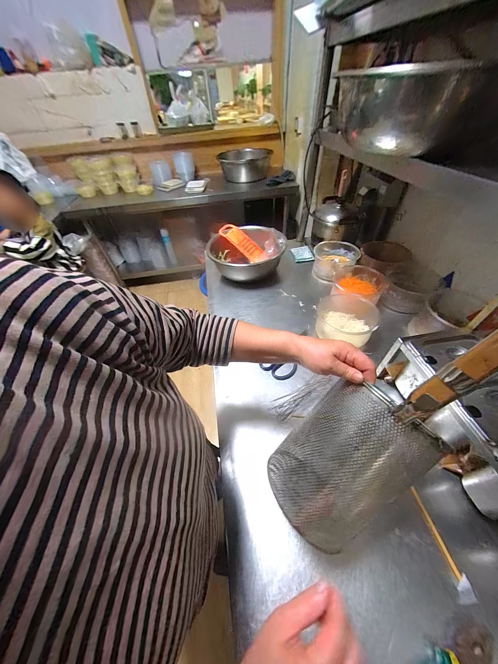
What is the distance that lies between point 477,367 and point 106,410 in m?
0.339

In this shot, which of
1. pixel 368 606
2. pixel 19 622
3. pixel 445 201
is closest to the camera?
pixel 19 622

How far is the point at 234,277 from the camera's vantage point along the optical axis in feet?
3.025

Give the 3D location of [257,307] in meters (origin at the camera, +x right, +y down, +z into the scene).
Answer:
(0.034, -0.093, 0.857)

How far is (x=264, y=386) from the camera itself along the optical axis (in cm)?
62.0

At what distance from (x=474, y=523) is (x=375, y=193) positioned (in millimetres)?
1059

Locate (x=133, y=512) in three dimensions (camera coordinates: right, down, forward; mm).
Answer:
(-95, 149, 184)

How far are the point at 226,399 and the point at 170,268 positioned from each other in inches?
79.49

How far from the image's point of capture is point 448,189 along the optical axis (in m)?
0.743

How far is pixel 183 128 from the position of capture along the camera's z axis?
1854 mm

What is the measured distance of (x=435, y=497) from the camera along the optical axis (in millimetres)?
495

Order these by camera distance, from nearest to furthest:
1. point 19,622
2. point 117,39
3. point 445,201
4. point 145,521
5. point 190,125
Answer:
point 19,622 < point 145,521 < point 445,201 < point 117,39 < point 190,125

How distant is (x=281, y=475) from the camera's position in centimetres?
33.9

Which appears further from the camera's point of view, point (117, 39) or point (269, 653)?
point (117, 39)

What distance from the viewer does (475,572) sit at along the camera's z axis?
40.7 cm

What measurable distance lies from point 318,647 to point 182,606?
125mm

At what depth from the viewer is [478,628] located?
1.066 ft

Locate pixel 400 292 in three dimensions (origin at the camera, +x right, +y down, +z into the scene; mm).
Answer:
(514, -136, 758)

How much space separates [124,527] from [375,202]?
47.96 inches

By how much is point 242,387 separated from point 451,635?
521mm

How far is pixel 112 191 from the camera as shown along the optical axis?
6.055ft

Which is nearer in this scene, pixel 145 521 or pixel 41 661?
pixel 41 661
